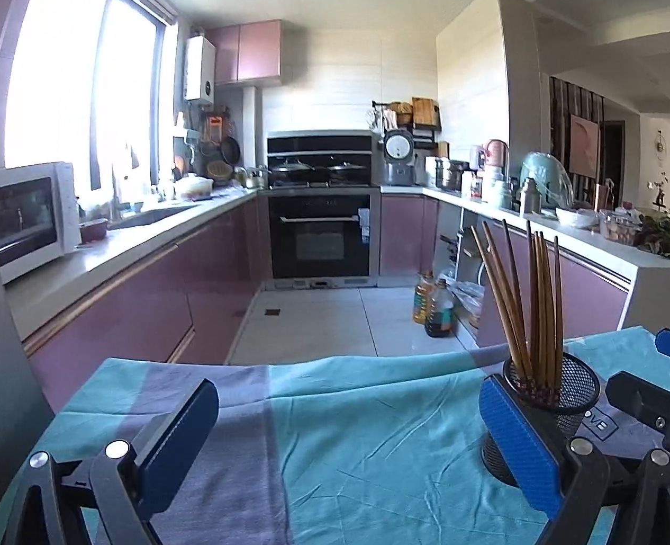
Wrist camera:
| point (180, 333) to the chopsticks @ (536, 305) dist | 108 centimeters |
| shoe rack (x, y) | not found |
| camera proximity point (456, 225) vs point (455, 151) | point (456, 225) |
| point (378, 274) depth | 254 centimeters |
